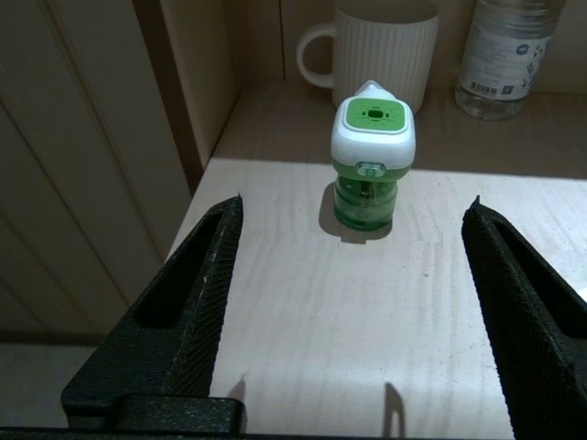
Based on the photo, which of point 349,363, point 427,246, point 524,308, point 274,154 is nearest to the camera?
point 524,308

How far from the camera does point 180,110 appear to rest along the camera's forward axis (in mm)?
292

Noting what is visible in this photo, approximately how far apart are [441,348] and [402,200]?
12.0cm

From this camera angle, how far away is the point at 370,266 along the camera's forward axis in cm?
26.4

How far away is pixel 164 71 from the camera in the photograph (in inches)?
10.53

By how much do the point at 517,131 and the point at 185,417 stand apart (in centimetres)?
38.8

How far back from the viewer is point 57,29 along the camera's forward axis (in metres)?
0.255

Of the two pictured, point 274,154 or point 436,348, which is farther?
point 274,154

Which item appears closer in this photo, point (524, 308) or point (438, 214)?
point (524, 308)

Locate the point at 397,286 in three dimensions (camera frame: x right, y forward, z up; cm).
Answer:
(6.8, 25.3, -4.3)

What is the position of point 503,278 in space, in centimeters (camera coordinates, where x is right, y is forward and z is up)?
(5.0, 9.0, -1.4)

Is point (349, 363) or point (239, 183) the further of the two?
point (239, 183)

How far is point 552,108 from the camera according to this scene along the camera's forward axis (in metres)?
0.380

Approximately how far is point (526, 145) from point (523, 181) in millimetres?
49

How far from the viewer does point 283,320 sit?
0.785 ft

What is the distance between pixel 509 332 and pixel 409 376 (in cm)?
14.2

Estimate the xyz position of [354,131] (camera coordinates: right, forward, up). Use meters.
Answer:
(0.035, 0.226, 0.050)

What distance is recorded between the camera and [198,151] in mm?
319

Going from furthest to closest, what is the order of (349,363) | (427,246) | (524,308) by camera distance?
(427,246)
(349,363)
(524,308)

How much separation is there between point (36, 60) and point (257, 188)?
16.8cm

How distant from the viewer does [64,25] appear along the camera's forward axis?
0.827 ft

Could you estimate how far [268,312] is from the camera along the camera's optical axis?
9.59 inches

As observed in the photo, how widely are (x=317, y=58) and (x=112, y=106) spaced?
0.183m
